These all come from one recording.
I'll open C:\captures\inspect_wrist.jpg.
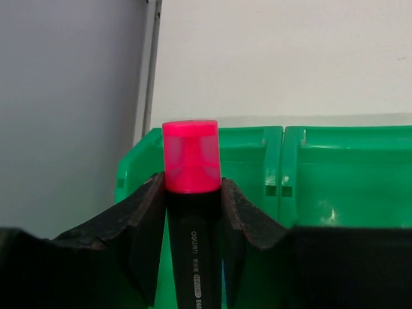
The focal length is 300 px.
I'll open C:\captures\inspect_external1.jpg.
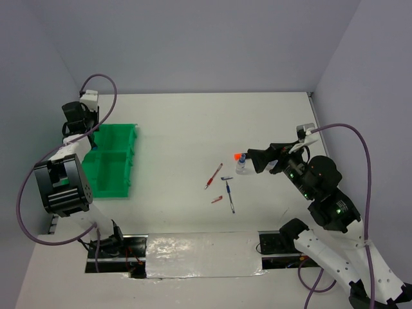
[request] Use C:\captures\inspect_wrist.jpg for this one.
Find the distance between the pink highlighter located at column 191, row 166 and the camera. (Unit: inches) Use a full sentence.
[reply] The pink highlighter located at column 191, row 166 sits 5 inches from the camera.
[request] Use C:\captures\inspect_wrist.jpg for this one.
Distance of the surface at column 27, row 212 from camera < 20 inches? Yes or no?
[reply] yes
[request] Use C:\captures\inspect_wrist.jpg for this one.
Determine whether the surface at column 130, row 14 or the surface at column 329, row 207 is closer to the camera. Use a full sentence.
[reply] Comparing how far the surface at column 130, row 14 and the surface at column 329, row 207 are from the camera, the nearer is the surface at column 329, row 207.
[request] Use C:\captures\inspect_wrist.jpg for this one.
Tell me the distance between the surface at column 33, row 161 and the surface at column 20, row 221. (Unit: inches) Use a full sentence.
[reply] Between the surface at column 33, row 161 and the surface at column 20, row 221, the distance is 2 inches.
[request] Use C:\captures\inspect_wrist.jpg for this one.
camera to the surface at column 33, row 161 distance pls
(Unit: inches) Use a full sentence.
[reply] Along the camera's viewing axis, the surface at column 33, row 161 is 9 inches out.
